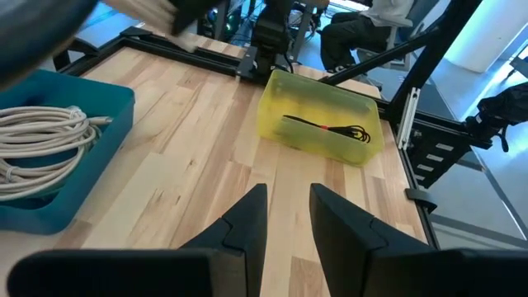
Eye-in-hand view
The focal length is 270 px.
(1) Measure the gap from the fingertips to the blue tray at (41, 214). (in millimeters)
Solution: Close to 314 millimeters.
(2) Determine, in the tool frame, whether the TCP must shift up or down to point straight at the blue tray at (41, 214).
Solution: The gripper should go down.
